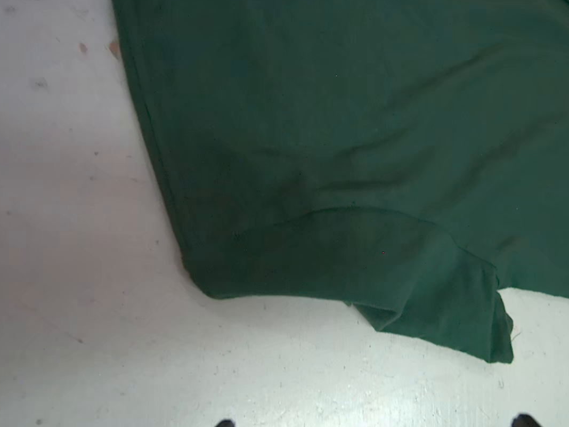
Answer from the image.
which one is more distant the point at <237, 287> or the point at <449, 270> point at <449, 270>
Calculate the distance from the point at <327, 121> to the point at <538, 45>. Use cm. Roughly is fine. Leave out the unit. 22
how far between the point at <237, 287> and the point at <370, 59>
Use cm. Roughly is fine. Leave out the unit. 16
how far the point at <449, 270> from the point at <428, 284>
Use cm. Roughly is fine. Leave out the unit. 2
